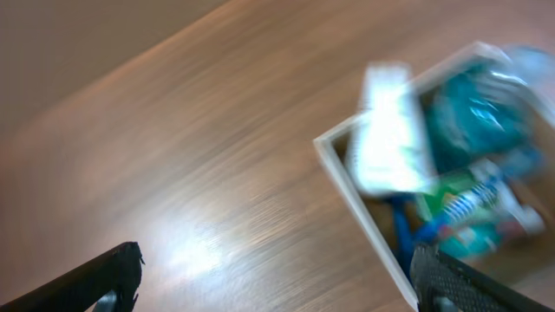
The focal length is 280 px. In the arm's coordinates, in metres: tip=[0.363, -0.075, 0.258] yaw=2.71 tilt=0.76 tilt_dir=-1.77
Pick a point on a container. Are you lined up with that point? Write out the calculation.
Container: pixel (519, 261)
Going straight down, the gripper lands at: (324, 243)
Offset right in the picture ≈ 0.206 m
Offset up in the picture ≈ -0.017 m
Picture right, in the arm's axes = (cos(yaw), sin(yaw)) = (cos(2.71), sin(2.71)) = (-0.908, 0.418)
Picture up, in the arm's axes = (-sin(yaw), cos(yaw)) = (-0.418, -0.908)
Move = offset right · picture right + offset up · picture up = 0.206 · (-0.908, 0.418) + (-0.017) · (-0.418, -0.908) = (-0.180, 0.102) m
Goal = tip + move = (0.363, -0.075) + (-0.180, 0.102) = (0.183, 0.027) m
Distance to move = √((-0.180)² + 0.102²) = 0.207 m
Lined up (within 0.02 m)? 0.207 ≥ 0.02, so no
